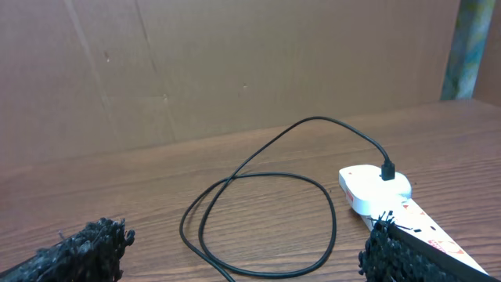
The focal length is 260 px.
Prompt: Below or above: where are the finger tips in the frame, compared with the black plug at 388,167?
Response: below

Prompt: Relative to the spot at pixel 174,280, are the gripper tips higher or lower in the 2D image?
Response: higher

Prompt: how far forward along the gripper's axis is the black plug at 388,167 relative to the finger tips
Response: 18.9 centimetres

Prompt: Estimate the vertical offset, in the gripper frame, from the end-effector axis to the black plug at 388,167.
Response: 8.3 centimetres down

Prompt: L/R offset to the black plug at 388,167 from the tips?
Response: 16.6 centimetres right

